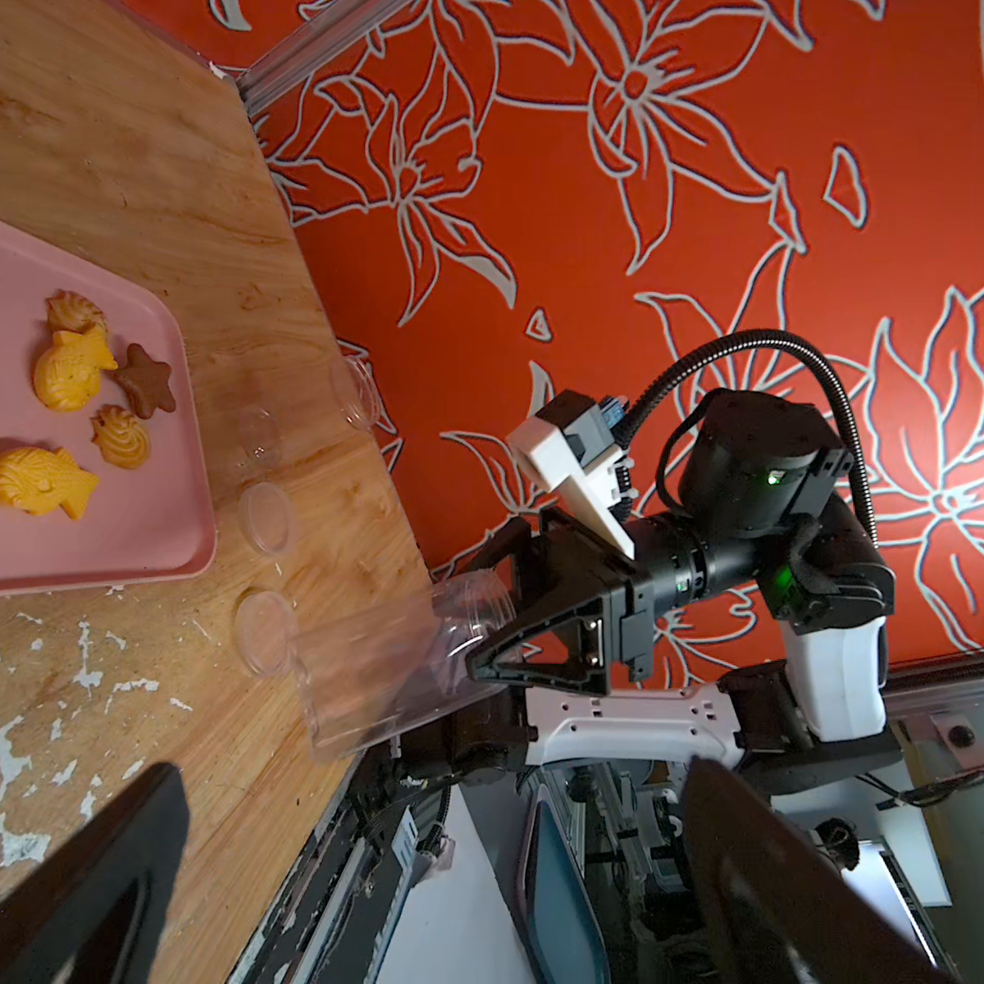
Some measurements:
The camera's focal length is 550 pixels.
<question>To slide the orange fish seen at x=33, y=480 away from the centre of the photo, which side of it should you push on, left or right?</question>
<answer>Right</answer>
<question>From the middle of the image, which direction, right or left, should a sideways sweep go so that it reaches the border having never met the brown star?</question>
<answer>Right</answer>
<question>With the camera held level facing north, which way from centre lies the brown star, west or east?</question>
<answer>West</answer>
